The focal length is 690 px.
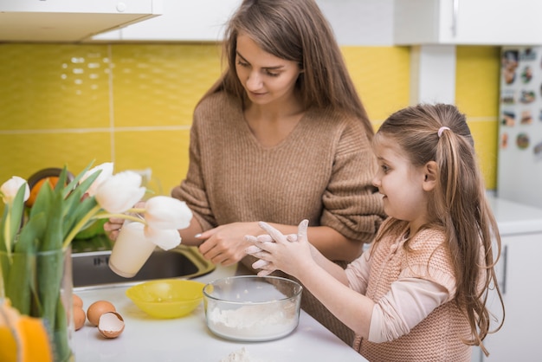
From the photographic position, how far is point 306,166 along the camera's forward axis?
168cm

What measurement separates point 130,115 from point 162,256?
52 cm

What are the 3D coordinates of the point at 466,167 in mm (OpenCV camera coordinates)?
(374, -26, 1325)

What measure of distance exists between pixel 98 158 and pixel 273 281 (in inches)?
43.2

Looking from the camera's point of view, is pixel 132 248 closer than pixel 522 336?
Yes

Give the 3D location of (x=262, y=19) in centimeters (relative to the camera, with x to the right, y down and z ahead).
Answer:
(-2, -36, 155)

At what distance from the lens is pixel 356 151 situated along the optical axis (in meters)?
1.66

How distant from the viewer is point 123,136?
2334 millimetres

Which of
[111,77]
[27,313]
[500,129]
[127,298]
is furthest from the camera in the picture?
[500,129]

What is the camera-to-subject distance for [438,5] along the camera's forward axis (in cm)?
230

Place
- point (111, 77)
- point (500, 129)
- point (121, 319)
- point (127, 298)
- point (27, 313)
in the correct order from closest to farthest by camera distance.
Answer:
point (27, 313) < point (121, 319) < point (127, 298) < point (111, 77) < point (500, 129)

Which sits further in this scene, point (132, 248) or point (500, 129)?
point (500, 129)

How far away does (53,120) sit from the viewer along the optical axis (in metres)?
2.26

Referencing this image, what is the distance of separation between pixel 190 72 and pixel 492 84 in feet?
3.98

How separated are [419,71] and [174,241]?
1.76 m

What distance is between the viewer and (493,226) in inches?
52.9

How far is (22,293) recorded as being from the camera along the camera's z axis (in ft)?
2.99

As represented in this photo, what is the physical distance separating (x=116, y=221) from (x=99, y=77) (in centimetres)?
86

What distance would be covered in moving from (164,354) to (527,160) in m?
1.85

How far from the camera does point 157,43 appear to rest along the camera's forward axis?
2.31 m

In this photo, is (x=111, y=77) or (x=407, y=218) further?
(x=111, y=77)

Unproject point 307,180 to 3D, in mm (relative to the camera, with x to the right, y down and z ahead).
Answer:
(89, -1, 1674)

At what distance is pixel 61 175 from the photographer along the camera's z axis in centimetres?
98
